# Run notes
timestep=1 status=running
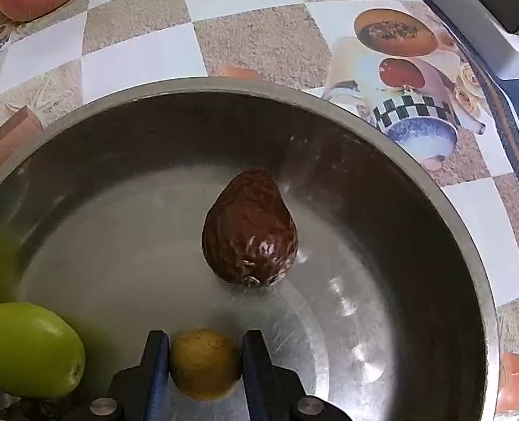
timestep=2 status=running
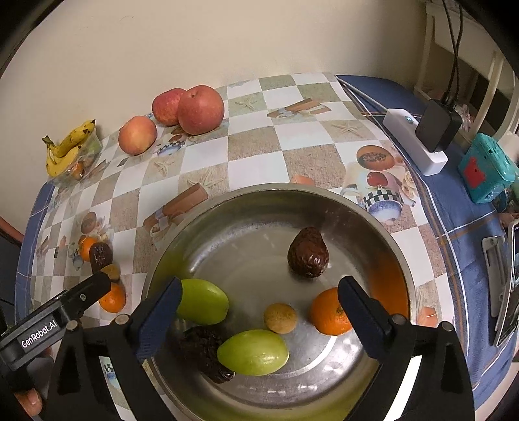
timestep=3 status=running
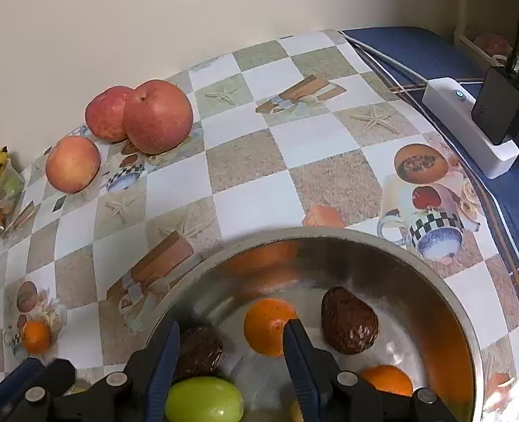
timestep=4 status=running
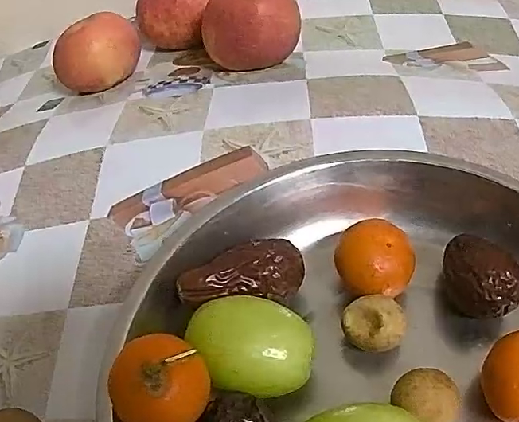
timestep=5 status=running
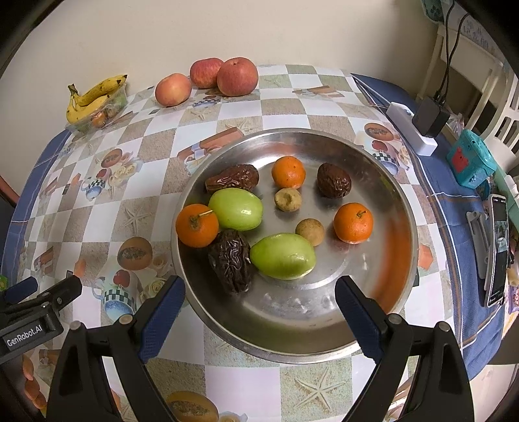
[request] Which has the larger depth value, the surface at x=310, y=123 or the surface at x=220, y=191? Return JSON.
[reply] {"answer": "surface at x=310, y=123"}
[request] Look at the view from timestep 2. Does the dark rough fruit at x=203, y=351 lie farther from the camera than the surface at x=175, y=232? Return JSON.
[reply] {"answer": false}
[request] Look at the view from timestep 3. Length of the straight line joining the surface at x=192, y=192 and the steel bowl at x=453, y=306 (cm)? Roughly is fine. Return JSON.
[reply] {"answer_cm": 22}
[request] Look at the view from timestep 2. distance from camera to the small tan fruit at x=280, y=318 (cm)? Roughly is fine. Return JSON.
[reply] {"answer_cm": 14}
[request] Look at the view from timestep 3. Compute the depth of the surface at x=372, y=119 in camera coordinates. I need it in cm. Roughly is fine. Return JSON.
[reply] {"answer_cm": 24}
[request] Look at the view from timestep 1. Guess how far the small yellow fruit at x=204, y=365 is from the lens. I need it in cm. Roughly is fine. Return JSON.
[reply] {"answer_cm": 11}
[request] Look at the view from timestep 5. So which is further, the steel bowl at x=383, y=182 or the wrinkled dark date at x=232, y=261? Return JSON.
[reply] {"answer": "steel bowl"}
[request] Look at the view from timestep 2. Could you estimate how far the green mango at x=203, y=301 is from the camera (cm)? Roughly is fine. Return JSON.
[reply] {"answer_cm": 14}
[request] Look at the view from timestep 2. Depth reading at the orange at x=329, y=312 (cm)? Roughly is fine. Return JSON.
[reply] {"answer_cm": 12}
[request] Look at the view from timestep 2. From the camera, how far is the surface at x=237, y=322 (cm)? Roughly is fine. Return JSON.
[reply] {"answer_cm": 16}
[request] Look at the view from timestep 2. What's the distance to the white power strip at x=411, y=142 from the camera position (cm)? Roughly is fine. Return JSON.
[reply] {"answer_cm": 20}
